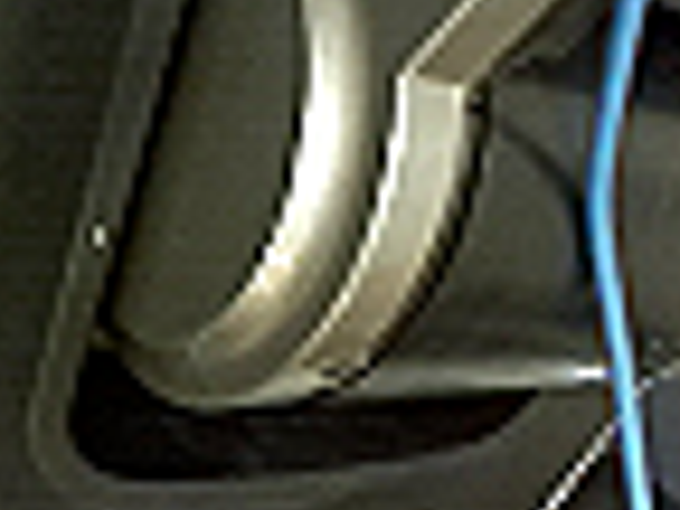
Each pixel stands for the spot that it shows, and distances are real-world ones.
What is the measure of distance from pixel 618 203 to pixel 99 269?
11.1cm

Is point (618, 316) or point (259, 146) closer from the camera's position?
point (259, 146)

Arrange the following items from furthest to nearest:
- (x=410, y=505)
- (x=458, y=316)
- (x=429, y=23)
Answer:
(x=410, y=505) → (x=458, y=316) → (x=429, y=23)

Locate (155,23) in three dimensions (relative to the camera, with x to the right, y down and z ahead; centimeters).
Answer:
(-3.7, -4.6, 16.7)

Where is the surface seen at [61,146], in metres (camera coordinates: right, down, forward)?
(-0.060, -0.024, 0.176)

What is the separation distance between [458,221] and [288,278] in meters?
0.03

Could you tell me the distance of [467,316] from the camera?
17.3cm

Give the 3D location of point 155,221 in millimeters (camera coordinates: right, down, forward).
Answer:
(-40, -7, 181)

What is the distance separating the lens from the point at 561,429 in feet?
1.30

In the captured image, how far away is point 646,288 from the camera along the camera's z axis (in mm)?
209

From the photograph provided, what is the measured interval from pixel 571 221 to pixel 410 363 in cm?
4.2

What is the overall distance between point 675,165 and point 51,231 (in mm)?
136

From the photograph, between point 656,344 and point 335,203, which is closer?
point 335,203

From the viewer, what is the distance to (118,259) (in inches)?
7.54

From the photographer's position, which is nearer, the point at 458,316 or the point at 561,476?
the point at 458,316

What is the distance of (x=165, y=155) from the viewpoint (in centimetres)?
18.0

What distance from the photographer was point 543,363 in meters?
0.21

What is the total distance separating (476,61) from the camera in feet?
0.48

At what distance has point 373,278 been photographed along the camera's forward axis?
0.15m

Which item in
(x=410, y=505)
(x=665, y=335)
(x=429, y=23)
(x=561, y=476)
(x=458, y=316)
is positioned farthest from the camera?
(x=561, y=476)

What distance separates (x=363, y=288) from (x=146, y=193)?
0.06 metres

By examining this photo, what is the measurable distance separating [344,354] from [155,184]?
0.06 meters

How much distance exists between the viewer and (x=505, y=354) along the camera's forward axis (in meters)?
0.19
